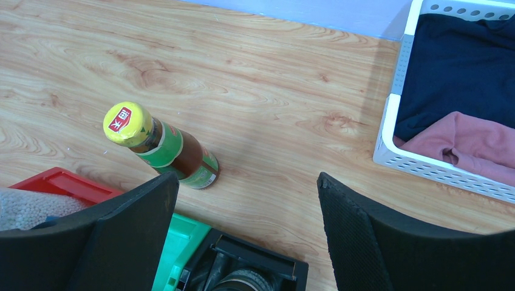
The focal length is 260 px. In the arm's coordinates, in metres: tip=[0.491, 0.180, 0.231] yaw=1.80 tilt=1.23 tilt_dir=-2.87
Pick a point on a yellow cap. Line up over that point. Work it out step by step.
Yellow cap: at (127, 119)
Where the gripper would land: (267, 214)
Gap right in the picture: about -0.087 m
Gap up in the picture: about 0.047 m
Picture right, in the arm's axes = (cos(yaw), sin(yaw)) = (cos(1.80), sin(1.80)) = (-0.227, 0.974)
Picture up, in the arm's axes = (-sin(yaw), cos(yaw)) = (-0.974, -0.227)
Move = gap right * picture right + gap up * picture up = -0.087 * (-0.227, 0.974) + 0.047 * (-0.974, -0.227) = (-0.026, -0.095) m
New position = tip + move = (0.491, 0.180) + (-0.026, -0.095) = (0.465, 0.085) m
Distance to move = sqrt((-0.026)^2 + (-0.095)^2) = 0.098 m
Lined up before moving (within 0.02 m)? 0.098 >= 0.02, so no
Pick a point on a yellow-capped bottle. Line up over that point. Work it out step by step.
Yellow-capped bottle: at (163, 145)
Where the gripper would land: (267, 214)
Gap right in the picture: about -0.077 m
Gap up in the picture: about 0.041 m
Picture right, in the arm's axes = (cos(yaw), sin(yaw)) = (cos(1.80), sin(1.80)) = (-0.227, 0.974)
Picture up, in the arm's axes = (-sin(yaw), cos(yaw)) = (-0.974, -0.227)
Move = gap right * picture right + gap up * picture up = -0.077 * (-0.227, 0.974) + 0.041 * (-0.974, -0.227) = (-0.022, -0.084) m
New position = tip + move = (0.491, 0.180) + (-0.022, -0.084) = (0.469, 0.096) m
Distance to move = sqrt((-0.022)^2 + (-0.084)^2) = 0.087 m
Lined up before moving (within 0.02 m)? 0.087 >= 0.02, so no
